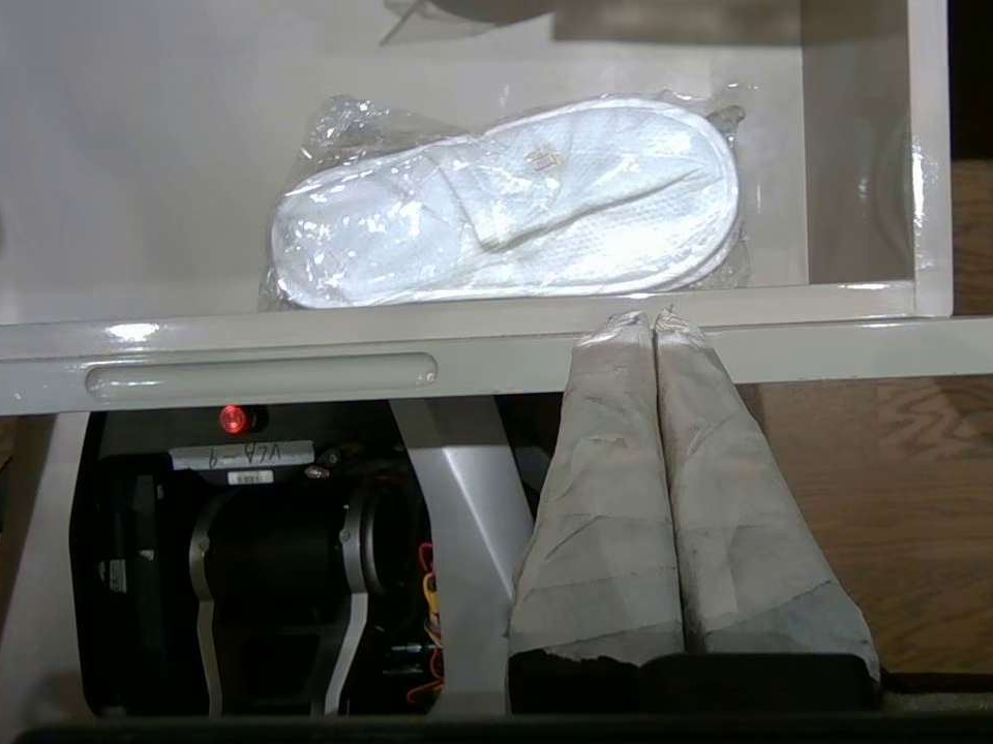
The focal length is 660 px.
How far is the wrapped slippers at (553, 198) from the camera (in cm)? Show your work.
Physical size ≈ 26.0 cm
Edges: (276, 212), (739, 189)
Size in the image = √((739 − 276)² + (212 − 189)²) = 464 px
Depth = focal length × physical size ÷ size in the image = 660 × 26.0 ÷ 464 = 37.0 cm
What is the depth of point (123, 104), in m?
0.408
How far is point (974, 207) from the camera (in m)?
0.778
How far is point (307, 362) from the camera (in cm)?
21.4
